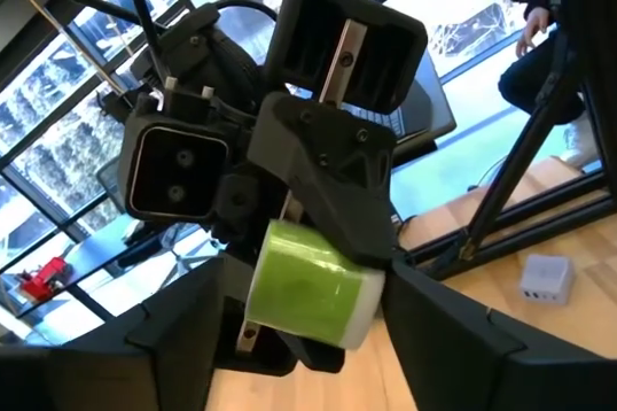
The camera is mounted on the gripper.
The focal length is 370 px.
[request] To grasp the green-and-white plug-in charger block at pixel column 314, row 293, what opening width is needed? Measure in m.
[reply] It measures about 0.035 m.
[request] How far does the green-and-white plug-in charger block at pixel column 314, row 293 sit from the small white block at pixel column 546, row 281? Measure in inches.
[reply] 19.0 in or so.
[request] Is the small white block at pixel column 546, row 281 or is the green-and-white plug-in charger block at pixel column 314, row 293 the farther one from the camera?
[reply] The small white block is further.
